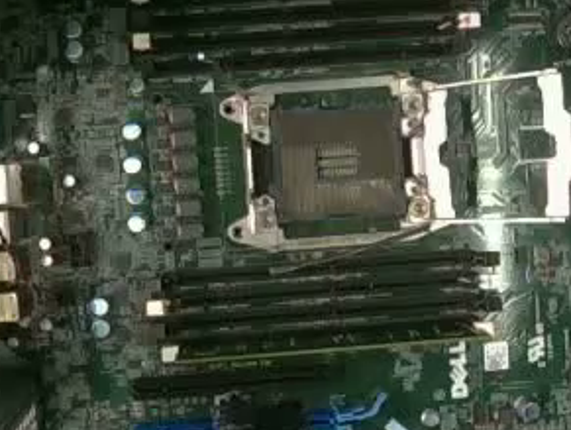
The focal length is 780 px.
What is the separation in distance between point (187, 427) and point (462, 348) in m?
0.131

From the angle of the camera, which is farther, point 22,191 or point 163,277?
point 163,277

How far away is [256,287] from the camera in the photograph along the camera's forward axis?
351 millimetres

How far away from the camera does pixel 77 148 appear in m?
0.341

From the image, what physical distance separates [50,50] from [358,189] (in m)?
0.152

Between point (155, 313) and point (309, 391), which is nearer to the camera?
point (155, 313)

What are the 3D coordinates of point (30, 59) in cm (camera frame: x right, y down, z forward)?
(-11.5, -7.0, 33.7)

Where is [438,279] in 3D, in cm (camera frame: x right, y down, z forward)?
(6.9, 2.9, 35.8)

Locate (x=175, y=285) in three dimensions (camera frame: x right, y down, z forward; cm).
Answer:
(-4.9, 3.1, 34.4)

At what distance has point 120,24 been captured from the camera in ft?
1.114

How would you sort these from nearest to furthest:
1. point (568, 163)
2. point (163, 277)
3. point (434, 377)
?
point (568, 163) → point (163, 277) → point (434, 377)

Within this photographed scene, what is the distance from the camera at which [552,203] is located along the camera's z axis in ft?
1.048

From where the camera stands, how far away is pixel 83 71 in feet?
1.115

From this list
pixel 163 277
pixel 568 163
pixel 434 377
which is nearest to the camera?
pixel 568 163

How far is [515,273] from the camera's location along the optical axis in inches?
14.38

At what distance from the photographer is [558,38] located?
0.361 m

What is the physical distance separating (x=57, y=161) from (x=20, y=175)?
29 millimetres

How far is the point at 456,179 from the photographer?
1.160 ft

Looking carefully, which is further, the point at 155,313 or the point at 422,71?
the point at 422,71

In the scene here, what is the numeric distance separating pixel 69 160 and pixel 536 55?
218 millimetres

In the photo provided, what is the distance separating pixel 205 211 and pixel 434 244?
0.106 metres

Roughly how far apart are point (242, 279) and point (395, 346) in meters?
0.076

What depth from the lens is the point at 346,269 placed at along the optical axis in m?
0.355
